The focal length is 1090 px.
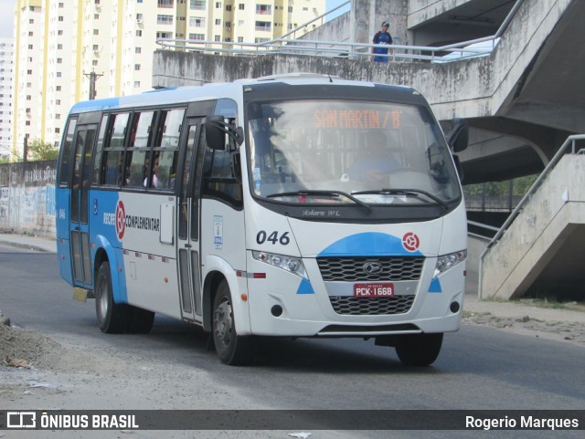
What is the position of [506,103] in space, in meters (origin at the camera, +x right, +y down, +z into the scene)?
(5.18, -2.81, 26.45)

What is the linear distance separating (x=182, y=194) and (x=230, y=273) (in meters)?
1.79

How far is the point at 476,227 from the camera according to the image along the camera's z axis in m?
39.5

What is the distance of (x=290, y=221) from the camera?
33.9 feet

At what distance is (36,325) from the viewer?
15.0 meters

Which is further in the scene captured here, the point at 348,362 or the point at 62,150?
the point at 62,150

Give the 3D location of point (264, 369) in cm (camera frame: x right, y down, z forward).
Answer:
(-28, 150, 1091)

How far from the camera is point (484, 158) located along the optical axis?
35.9 m

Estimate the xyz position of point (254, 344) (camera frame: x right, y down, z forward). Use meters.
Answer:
(-0.38, 1.24, 10.84)

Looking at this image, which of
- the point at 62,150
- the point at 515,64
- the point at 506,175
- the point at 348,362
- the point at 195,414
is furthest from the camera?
the point at 506,175

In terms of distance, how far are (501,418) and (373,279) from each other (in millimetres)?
2416

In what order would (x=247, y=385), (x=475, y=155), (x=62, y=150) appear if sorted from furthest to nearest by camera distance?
1. (x=475, y=155)
2. (x=62, y=150)
3. (x=247, y=385)

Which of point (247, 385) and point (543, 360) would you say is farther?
point (543, 360)

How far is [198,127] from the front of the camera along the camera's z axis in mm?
12102

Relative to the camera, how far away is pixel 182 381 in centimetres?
973

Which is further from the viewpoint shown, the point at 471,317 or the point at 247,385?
the point at 471,317

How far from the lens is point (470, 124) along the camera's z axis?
29516mm

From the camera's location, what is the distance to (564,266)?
21.2 m

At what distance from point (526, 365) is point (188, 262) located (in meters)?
3.83

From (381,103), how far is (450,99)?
16.9 metres

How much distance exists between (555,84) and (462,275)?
1679cm

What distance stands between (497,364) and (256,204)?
332 cm

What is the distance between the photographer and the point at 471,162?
1479 inches
